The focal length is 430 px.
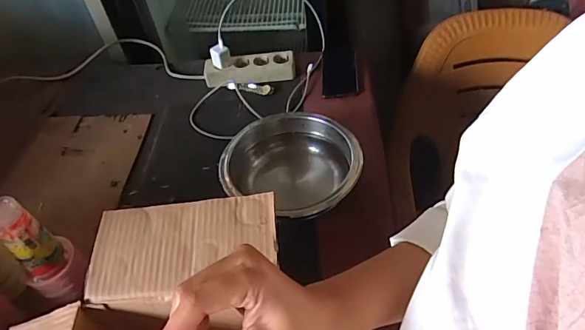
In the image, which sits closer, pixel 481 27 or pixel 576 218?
pixel 576 218

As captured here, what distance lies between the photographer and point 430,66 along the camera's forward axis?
1083mm

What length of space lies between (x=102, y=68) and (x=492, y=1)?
4.632ft

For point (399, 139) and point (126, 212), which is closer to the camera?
point (126, 212)

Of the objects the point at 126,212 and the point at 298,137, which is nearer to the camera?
the point at 126,212

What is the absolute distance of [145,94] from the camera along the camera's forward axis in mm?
989

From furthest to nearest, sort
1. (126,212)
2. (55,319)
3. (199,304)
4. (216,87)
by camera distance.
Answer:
1. (216,87)
2. (126,212)
3. (55,319)
4. (199,304)

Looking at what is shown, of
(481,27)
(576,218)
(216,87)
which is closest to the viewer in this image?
(576,218)

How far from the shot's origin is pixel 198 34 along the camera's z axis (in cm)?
122.2

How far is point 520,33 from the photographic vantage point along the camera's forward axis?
1.089m

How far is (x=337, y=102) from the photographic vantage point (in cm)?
89.3

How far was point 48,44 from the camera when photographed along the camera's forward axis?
113.5cm

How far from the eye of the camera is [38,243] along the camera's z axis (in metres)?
0.543

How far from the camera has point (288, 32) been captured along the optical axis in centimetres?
122.6

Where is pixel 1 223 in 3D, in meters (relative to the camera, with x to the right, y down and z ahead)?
(-0.339, 0.068, 0.505)

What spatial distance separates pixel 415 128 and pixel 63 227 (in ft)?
2.719

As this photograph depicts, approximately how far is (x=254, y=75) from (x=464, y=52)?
0.539 m

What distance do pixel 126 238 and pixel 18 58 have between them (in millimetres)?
893

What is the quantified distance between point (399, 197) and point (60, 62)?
97.6cm

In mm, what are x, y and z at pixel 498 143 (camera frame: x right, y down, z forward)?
(129, -14, 271)

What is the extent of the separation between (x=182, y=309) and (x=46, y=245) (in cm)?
42.0

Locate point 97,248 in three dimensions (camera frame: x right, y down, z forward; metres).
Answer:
(-0.241, 0.103, 0.537)

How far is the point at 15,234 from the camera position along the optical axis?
515mm
